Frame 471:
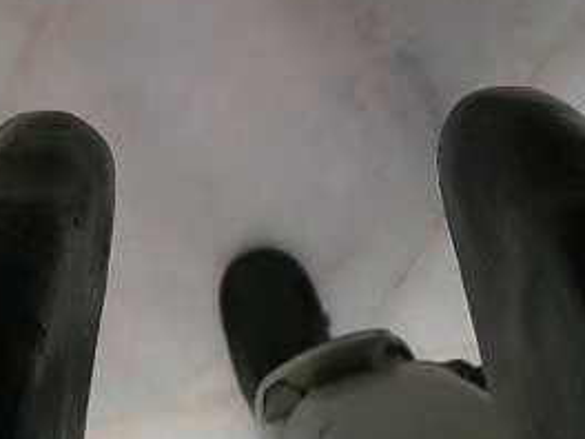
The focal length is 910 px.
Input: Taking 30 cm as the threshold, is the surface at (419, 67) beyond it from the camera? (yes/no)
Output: Yes
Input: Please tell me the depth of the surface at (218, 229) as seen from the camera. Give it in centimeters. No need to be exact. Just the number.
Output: 64
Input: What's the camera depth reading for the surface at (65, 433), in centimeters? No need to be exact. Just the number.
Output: 7
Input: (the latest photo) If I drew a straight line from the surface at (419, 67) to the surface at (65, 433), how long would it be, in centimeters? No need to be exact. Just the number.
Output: 59
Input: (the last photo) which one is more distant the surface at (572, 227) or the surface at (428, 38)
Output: surface at (428, 38)
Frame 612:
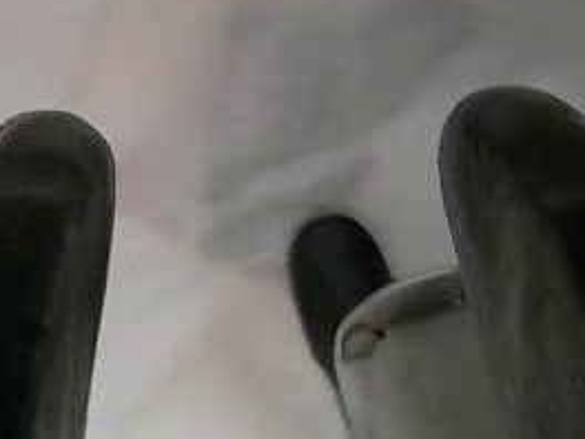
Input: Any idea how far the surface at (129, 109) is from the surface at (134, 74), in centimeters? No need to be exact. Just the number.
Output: 3
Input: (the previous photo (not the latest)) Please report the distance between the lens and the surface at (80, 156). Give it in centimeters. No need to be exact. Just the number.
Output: 9
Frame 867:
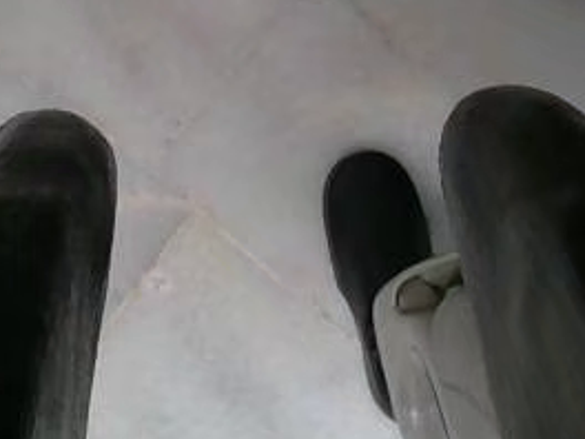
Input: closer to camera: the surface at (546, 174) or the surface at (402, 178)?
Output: surface at (546, 174)
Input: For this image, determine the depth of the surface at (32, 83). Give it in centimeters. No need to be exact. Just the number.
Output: 64
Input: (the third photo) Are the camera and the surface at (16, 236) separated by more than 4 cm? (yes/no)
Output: Yes
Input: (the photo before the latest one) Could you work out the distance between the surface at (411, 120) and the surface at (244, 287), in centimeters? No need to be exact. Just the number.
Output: 17
